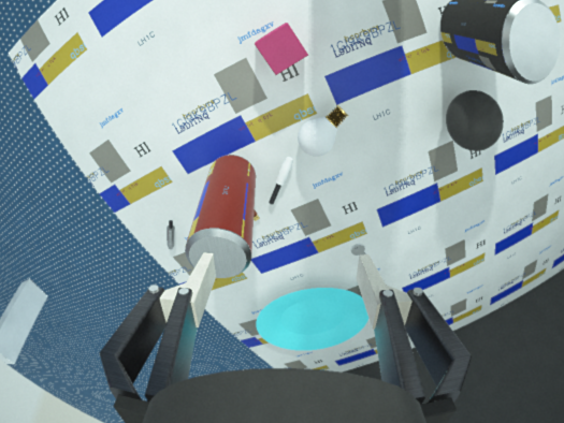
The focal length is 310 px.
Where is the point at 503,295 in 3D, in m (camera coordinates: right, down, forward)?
(0.481, 0.196, 0.543)

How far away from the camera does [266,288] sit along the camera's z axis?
459 millimetres

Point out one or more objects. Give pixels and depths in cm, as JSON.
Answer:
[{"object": "key", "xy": [358, 249], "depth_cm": 41.6}, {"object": "ball", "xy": [474, 120], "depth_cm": 25.3}, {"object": "plug", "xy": [282, 178], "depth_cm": 33.8}, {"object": "block", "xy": [280, 48], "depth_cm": 23.6}, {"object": "can", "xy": [225, 217], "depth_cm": 23.6}, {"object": "bulb", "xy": [320, 132], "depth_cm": 28.4}]

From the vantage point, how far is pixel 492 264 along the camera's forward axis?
47.3 centimetres

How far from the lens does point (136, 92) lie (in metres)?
0.282

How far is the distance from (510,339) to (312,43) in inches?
27.01

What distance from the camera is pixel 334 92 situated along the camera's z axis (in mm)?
293

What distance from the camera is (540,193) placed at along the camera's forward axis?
38.5cm

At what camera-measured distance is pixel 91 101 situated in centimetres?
28.1

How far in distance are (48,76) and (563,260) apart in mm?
991

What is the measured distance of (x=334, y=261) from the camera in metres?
0.432

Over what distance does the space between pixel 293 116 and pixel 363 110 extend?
0.074 meters

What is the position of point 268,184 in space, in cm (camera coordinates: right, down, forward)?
(-1.6, -3.1, 35.3)

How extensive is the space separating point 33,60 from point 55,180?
3.775ft

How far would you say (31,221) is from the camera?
1.258 meters
